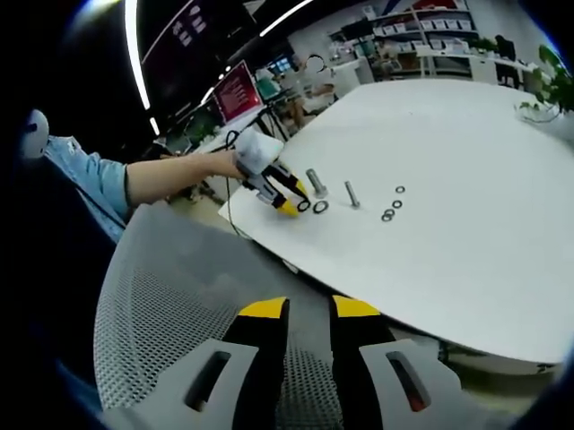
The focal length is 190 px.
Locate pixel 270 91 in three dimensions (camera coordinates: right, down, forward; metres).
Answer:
(-0.379, -1.654, 2.124)

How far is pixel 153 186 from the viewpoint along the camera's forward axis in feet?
0.994

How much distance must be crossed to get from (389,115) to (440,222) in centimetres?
49.2

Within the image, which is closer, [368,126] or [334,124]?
[368,126]

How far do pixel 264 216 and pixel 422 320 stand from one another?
415 mm

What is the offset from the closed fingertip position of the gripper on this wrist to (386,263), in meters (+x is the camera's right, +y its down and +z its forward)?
(0.116, 0.015, 0.123)

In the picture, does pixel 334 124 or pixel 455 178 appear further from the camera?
pixel 334 124

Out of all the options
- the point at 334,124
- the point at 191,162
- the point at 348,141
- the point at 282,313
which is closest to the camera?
the point at 282,313

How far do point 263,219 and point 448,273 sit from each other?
413 mm

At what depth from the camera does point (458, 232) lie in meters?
0.213

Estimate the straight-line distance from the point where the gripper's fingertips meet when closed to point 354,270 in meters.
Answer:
0.161

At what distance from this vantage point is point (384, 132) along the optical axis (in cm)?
48.9

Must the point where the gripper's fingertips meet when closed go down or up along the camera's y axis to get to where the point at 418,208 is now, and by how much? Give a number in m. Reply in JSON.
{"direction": "up", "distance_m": 0.068}

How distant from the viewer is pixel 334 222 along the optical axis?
35.4 cm

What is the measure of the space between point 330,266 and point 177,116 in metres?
5.261

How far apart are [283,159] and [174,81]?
187.25 inches

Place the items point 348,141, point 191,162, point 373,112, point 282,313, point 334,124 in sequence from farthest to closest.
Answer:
point 334,124, point 373,112, point 348,141, point 191,162, point 282,313

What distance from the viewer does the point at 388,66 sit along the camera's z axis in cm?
297.9

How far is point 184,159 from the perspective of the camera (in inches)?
13.00

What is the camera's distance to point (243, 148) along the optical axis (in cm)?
28.8

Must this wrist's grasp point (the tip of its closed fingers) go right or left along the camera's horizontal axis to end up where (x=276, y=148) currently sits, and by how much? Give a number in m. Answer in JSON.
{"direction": "left", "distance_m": 0.050}

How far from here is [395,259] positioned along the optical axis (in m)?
0.248

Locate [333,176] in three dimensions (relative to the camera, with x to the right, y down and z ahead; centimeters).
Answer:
(8.4, -9.5, 45.5)

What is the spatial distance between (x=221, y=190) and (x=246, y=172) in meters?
2.318

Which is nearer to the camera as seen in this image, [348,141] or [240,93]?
[348,141]

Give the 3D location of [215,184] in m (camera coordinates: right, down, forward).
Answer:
(-1.145, -0.422, 2.415)

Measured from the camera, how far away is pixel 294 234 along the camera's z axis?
1.260ft
